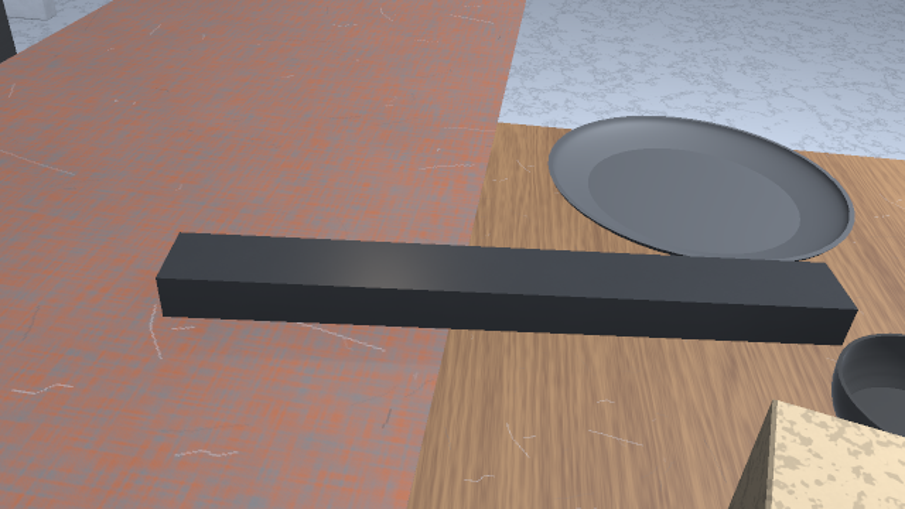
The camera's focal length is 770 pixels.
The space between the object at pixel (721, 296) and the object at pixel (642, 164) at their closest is 0.005 m.
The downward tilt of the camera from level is 34°.
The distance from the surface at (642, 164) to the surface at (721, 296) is 0.123 m.
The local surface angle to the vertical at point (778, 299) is 88°.
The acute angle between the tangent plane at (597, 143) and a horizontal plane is 23°.
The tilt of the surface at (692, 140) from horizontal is 21°.
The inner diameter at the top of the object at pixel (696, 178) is 0.128 m.
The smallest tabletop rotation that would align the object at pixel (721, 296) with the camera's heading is 87°.
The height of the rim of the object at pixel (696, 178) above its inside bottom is 0.009 m.
